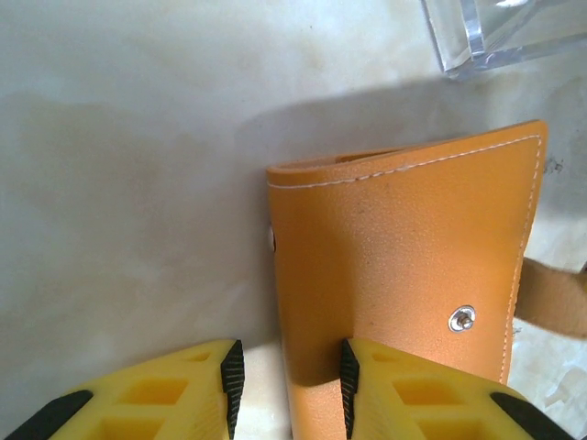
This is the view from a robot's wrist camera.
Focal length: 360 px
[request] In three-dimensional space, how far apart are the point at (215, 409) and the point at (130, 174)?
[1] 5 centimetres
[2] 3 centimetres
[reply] [1]
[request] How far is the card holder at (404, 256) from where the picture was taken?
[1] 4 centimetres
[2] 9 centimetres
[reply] [2]
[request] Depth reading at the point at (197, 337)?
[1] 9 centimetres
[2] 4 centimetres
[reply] [1]
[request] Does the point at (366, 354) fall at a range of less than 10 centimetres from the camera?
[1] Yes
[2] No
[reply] [1]
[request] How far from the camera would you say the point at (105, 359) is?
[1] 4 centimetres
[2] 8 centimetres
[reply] [2]
